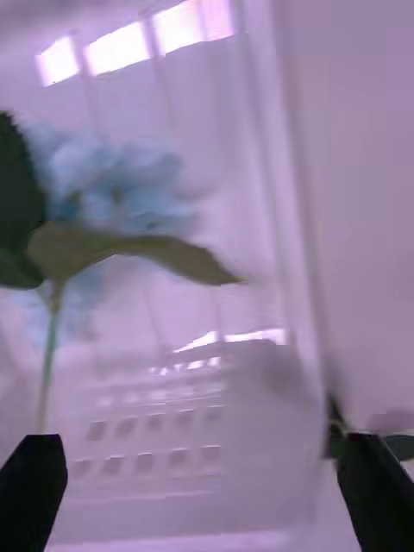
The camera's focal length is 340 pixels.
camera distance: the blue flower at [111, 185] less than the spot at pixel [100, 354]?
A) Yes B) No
A) Yes
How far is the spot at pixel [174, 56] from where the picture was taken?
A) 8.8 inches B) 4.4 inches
A) 8.8 inches
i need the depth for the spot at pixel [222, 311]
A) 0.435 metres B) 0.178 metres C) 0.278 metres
C) 0.278 metres
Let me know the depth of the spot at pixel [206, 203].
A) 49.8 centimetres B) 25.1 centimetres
B) 25.1 centimetres
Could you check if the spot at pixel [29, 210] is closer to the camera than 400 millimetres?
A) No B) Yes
B) Yes
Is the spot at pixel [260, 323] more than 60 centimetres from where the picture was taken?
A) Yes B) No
B) No
